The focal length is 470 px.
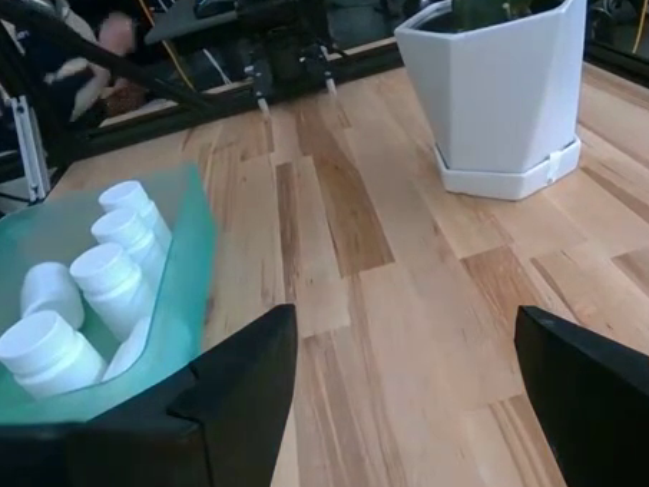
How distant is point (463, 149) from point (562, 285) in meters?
0.136

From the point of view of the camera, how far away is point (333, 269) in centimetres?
36.7

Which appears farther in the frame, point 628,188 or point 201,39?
point 201,39

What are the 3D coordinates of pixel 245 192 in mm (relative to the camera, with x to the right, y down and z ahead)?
(-84, -55, 513)

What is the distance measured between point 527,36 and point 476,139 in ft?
0.270

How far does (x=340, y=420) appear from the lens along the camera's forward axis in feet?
0.857

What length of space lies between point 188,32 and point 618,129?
1036 millimetres

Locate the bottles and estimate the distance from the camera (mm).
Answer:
(96, 287), 324 mm

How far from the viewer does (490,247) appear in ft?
1.103

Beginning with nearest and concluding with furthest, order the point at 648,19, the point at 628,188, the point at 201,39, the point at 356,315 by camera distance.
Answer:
the point at 356,315 < the point at 628,188 < the point at 201,39 < the point at 648,19

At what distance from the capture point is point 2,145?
801 millimetres

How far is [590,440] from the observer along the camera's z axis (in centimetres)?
7.3

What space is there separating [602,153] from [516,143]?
104mm

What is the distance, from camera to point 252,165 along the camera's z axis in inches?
22.29

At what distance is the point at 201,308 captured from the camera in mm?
364

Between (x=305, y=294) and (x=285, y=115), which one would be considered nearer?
(x=305, y=294)

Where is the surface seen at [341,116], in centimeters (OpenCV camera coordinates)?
(2.4, -16.8, 61.3)

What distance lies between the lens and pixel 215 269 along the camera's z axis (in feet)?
1.354
